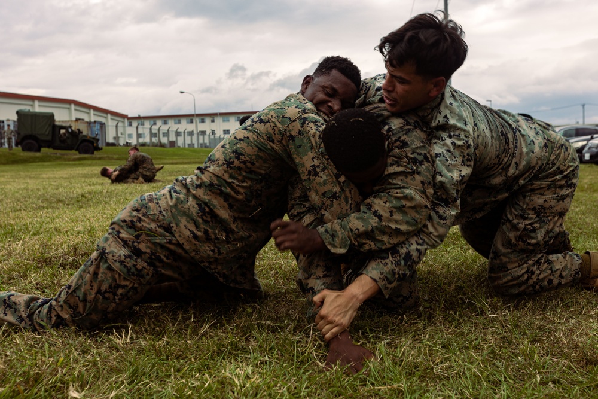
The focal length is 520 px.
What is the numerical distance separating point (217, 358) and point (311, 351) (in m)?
0.42

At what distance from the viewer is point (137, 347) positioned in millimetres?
2453

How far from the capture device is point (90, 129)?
117 feet

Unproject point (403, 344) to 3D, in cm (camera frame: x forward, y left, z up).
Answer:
(246, -50, -69)

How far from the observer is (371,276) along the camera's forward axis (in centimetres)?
234

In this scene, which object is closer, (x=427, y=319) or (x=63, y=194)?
(x=427, y=319)

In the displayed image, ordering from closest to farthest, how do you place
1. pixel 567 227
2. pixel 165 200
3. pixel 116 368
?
pixel 116 368 → pixel 165 200 → pixel 567 227

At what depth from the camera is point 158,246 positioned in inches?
105

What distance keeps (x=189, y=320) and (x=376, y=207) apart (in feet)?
4.10

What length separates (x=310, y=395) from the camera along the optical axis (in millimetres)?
1998

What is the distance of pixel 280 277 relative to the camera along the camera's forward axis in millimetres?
3836

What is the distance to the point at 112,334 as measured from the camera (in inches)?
107

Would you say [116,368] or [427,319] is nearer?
[116,368]

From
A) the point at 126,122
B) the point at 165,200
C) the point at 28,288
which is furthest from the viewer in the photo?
the point at 126,122

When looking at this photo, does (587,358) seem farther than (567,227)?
No

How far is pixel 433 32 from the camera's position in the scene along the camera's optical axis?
235cm

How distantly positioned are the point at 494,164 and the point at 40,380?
2354 millimetres

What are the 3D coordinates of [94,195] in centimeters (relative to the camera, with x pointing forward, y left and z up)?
(917, 363, 6)

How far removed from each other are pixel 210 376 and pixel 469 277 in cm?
219

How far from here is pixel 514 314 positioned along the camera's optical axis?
9.46 ft

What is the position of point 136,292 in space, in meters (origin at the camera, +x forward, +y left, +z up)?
(2.67, 0.84, -0.48)

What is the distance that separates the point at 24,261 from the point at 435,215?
10.8 ft

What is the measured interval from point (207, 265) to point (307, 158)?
80 centimetres
